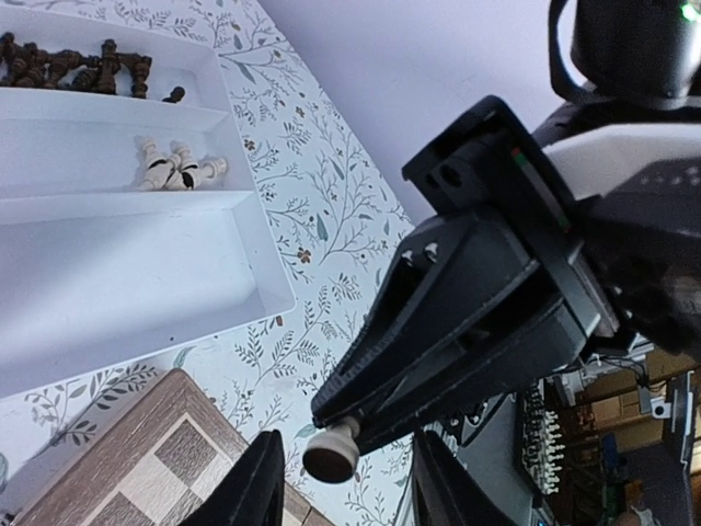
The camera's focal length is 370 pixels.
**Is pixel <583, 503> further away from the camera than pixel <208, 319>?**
Yep.

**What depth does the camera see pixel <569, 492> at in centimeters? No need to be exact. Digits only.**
263

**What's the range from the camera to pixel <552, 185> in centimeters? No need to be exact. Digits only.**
10

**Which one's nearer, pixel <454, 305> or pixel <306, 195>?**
pixel <454, 305>

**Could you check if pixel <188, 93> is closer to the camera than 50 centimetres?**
Yep.

